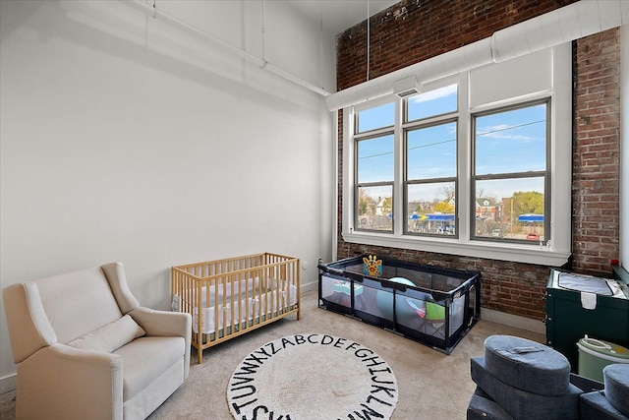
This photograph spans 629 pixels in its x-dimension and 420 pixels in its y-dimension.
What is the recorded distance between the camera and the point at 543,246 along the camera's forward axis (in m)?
3.22

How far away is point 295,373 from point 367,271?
2.08 metres

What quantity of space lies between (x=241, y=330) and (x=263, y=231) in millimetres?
1442

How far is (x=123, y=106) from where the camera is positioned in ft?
9.16

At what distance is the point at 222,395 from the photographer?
217 cm

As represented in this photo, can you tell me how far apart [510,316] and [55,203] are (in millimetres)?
4734

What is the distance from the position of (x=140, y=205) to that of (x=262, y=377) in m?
2.03

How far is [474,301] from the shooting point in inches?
138

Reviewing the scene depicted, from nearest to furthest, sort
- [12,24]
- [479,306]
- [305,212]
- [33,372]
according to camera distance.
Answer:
1. [33,372]
2. [12,24]
3. [479,306]
4. [305,212]

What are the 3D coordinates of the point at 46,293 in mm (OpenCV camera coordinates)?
(-1866, 582, 2004)

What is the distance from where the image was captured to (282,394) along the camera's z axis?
7.07 feet

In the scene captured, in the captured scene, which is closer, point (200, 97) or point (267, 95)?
point (200, 97)

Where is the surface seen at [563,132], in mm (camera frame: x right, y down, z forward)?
(2604, -811, 3006)

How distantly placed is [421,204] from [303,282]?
2.20 m

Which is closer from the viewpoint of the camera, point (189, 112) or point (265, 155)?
point (189, 112)

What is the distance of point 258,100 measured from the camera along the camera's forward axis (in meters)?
3.95

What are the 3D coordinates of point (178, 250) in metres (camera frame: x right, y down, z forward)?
(-1.51, 0.45, 3.18)

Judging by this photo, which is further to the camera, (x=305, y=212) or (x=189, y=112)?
(x=305, y=212)

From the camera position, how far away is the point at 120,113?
2.77 metres

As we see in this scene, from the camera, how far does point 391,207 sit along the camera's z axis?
182 inches

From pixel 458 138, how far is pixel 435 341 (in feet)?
8.33

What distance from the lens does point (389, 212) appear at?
464 cm

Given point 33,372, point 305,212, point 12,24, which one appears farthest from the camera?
point 305,212
